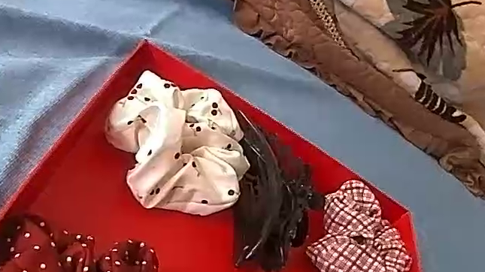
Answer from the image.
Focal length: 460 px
Query: After mirroring the image horizontally, which of the two has the larger x coordinate, the white dotted scrunchie located at (179, 149) or the red checked scrunchie located at (360, 246)?
Result: the white dotted scrunchie
Query: If you're looking at the red checked scrunchie located at (360, 246) in the image and want to look at the white dotted scrunchie located at (179, 149) next, which way do you shift your gaze, left or right?
Result: left
Query: To crop the red checked scrunchie located at (360, 246) out of the photo while keeping the white dotted scrunchie located at (179, 149), which edge should you trim from: bottom or top?
Result: bottom
